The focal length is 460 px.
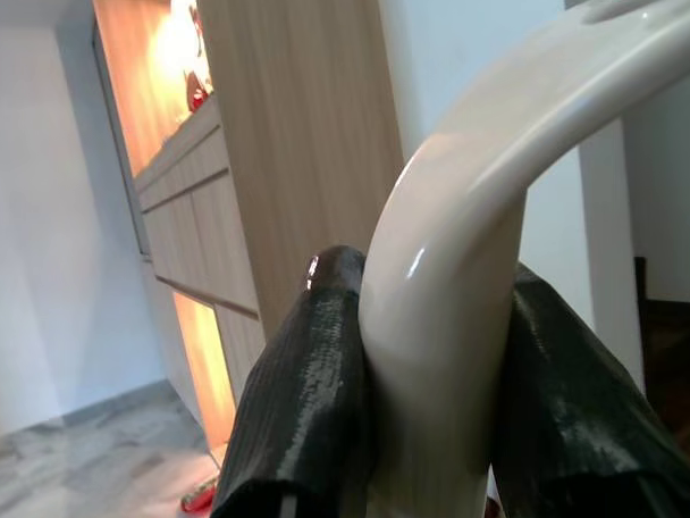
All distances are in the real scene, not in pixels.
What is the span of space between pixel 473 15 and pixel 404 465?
100.3 centimetres

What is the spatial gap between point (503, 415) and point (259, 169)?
0.954m

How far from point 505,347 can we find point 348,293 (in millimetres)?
24

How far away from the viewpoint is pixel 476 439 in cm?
6.8

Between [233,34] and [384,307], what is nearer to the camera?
[384,307]

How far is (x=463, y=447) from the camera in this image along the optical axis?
2.64 inches

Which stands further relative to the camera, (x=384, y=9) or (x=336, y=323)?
(x=384, y=9)

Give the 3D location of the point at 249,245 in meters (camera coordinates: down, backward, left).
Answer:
(-0.028, -0.971, 0.205)

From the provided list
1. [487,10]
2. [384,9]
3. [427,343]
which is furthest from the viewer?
[384,9]

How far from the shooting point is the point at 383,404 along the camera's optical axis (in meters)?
0.064

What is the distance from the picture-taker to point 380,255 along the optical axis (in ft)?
0.214

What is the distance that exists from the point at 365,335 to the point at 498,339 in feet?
0.061

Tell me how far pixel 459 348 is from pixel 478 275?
0.40 inches

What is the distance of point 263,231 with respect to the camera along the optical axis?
0.986 metres

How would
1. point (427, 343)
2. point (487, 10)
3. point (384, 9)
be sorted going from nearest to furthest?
point (427, 343) < point (487, 10) < point (384, 9)

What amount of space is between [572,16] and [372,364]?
0.057m

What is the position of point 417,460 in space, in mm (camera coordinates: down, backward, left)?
(29, -66, -10)

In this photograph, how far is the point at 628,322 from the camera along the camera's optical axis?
0.927 metres

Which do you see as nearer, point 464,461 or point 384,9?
point 464,461

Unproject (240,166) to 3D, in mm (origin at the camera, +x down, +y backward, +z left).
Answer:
(-194, -951, 221)

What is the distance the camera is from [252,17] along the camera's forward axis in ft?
3.121

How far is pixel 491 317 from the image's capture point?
6.1cm

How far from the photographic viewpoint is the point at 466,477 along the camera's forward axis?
69 millimetres
